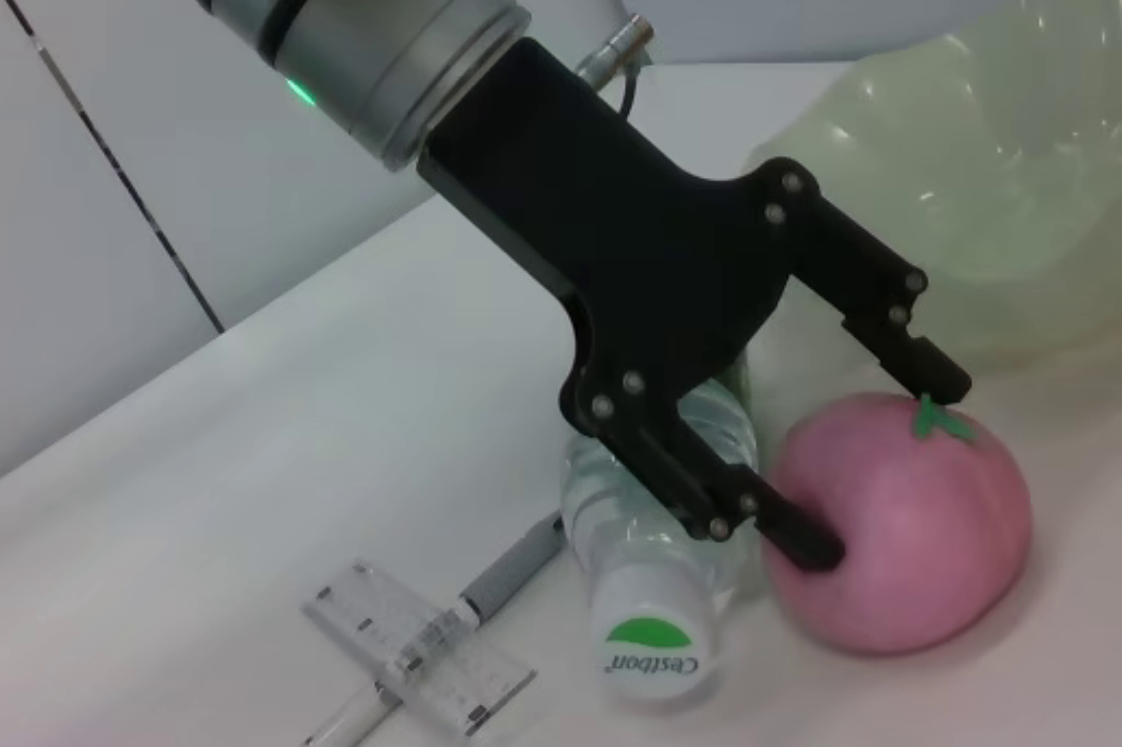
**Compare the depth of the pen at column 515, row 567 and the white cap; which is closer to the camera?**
The white cap.

